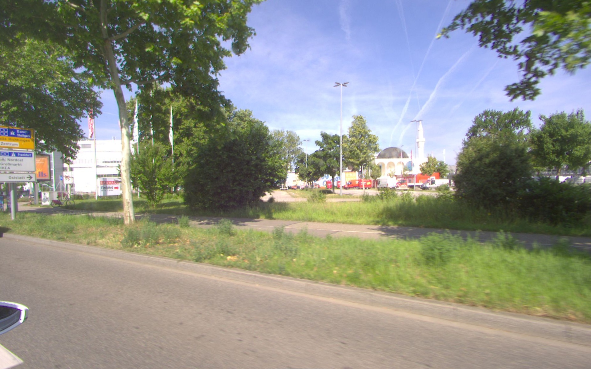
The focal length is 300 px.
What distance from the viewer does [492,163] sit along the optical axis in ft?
37.8

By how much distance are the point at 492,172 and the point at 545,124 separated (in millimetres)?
21198

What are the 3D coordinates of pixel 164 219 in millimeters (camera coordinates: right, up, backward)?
(-6754, -1463, -15586)

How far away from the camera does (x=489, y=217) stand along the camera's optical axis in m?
11.1

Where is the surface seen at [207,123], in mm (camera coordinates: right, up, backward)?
(-3785, 2747, -12913)

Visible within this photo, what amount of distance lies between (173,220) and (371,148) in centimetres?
1424

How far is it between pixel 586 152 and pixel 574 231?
22098 mm

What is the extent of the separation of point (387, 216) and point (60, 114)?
1930 cm

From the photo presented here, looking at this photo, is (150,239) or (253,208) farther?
(253,208)

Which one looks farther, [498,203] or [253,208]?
[253,208]

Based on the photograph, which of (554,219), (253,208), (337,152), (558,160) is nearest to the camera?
(554,219)

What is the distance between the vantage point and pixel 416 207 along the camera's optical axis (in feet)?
42.8

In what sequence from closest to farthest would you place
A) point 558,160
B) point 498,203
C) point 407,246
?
point 407,246 → point 498,203 → point 558,160

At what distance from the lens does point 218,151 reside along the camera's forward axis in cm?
1631

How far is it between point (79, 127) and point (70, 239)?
12080 mm

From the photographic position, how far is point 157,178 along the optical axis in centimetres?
2269

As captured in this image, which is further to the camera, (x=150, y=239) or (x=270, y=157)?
(x=270, y=157)

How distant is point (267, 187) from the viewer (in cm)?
1895

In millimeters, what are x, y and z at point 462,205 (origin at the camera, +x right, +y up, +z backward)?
(6625, -603, -12029)

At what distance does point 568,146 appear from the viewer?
25155 millimetres

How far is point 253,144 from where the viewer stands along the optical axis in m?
17.3

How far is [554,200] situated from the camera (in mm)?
10005

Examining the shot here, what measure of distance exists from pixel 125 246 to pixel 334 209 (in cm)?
918
